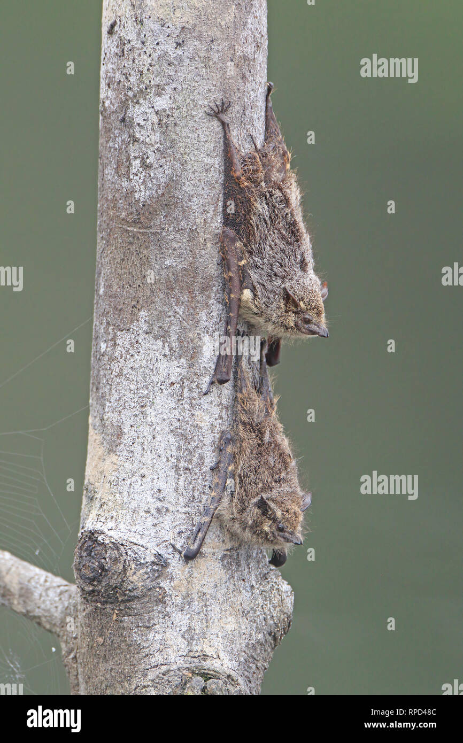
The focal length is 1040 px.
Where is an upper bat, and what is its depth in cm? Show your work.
Position in the image: (265, 245)
Opposite edges: (268, 85), (276, 361)
Size in pixels = √((276 − 268)² + (361 − 85)²) = 276 px
True size ≈ 6.2 cm
Distance = focal length × true size / size in pixels = 1040 × 6.2 / 276 = 23.4 cm
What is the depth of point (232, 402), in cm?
23.6
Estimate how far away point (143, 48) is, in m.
0.229
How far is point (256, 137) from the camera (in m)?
0.239
